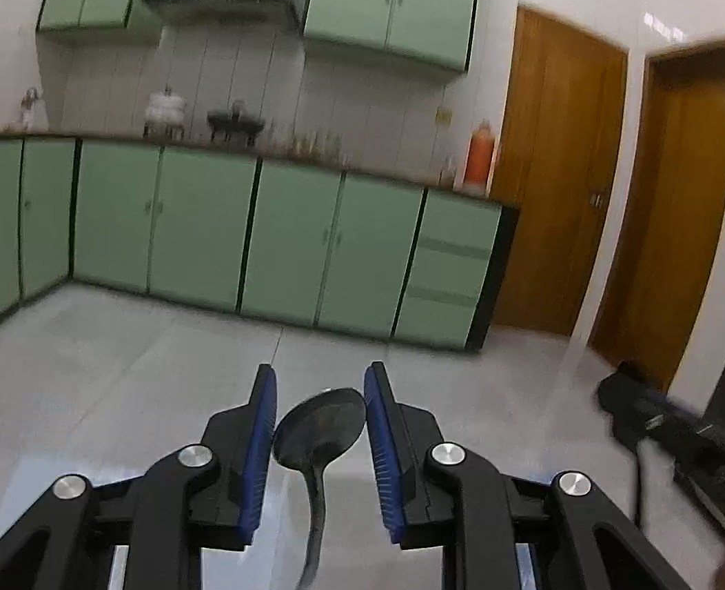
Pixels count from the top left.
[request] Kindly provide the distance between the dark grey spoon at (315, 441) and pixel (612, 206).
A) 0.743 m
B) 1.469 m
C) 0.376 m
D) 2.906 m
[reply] D) 2.906 m
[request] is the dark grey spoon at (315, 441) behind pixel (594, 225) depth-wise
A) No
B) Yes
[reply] A) No
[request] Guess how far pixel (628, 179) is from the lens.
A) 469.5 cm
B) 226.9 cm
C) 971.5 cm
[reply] B) 226.9 cm
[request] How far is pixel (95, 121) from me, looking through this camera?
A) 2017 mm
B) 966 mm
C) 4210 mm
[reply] A) 2017 mm
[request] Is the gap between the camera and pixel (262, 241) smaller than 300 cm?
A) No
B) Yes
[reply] B) Yes
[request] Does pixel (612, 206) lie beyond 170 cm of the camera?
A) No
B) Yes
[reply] B) Yes
